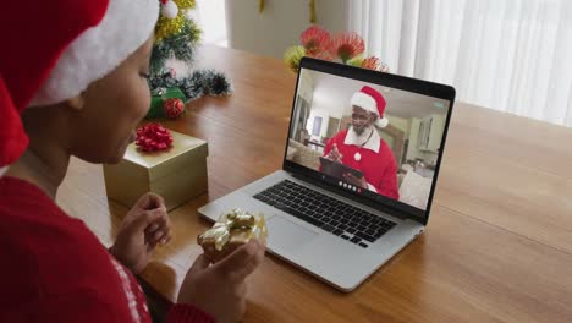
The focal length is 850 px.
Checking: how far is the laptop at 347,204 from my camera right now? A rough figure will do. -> Roughly 160 centimeters
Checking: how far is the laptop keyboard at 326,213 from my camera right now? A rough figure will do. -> Roughly 157 centimeters
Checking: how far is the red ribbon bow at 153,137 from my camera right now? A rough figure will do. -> Roughly 164 centimeters
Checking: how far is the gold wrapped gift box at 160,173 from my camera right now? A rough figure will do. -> Roughly 159 centimeters
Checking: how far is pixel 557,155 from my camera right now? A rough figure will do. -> Roughly 179 centimeters
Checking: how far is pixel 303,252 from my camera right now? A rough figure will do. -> Roughly 147 centimeters
